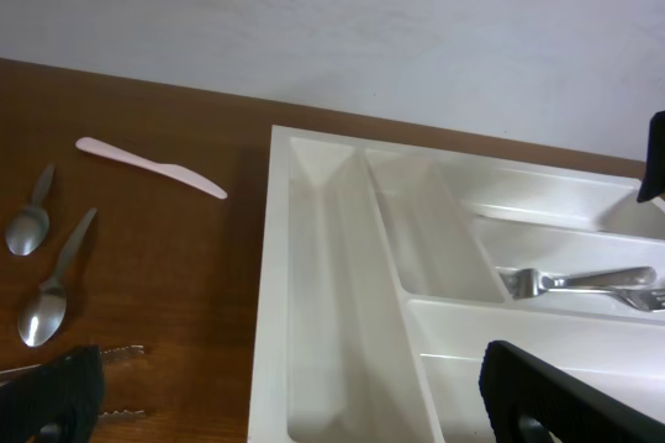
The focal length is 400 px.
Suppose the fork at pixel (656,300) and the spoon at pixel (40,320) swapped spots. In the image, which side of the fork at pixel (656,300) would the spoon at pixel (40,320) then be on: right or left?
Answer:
Right.
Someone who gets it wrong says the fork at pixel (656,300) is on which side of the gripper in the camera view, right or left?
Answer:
Left.
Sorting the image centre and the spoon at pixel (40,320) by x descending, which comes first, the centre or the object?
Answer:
The centre.
